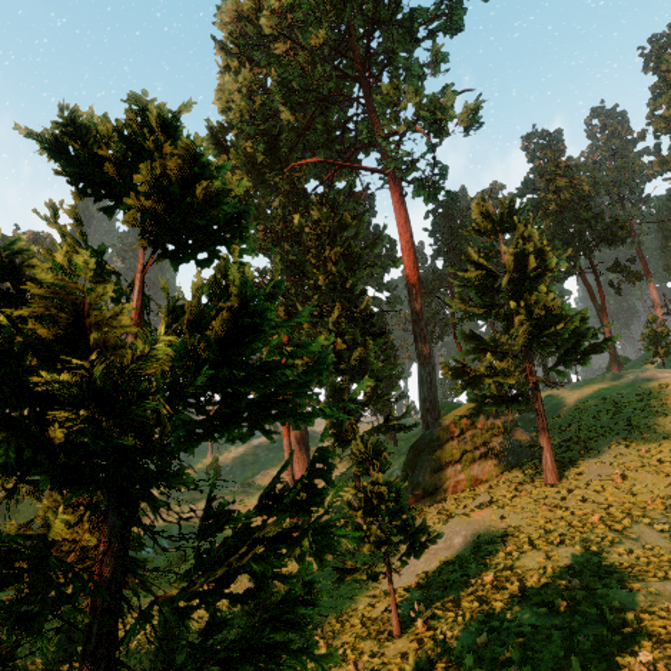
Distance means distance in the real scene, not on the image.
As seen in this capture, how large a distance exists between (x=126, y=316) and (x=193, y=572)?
9.55 feet

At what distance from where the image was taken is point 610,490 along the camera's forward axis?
64.8 ft

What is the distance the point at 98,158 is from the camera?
6.26m

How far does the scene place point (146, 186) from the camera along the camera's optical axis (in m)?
5.62

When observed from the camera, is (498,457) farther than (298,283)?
No

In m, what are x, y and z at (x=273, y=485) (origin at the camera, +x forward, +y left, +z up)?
(5.64, 0.76, -1.89)

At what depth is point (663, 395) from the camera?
2954 cm

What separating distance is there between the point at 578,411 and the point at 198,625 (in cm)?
2864

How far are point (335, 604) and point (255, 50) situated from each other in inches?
1491

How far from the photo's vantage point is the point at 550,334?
75.6 ft

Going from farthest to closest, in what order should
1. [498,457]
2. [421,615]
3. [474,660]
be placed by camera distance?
1. [498,457]
2. [421,615]
3. [474,660]

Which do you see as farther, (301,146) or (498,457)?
(301,146)

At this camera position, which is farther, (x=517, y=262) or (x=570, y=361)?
(x=570, y=361)

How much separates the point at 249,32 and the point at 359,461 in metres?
38.4

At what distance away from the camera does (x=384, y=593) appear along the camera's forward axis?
62.5 feet

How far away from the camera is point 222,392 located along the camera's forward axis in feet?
18.1

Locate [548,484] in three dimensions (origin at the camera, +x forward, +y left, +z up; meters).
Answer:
(22.49, -10.89, -7.64)

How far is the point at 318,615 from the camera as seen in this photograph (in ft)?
67.8

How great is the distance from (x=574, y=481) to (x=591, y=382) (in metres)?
22.2

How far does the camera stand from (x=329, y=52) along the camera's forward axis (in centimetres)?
4589

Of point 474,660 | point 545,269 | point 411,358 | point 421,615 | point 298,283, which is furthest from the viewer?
point 411,358

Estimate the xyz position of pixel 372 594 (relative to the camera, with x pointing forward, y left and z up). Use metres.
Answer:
(20.62, -1.77, -12.15)

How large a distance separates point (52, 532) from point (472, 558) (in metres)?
17.2
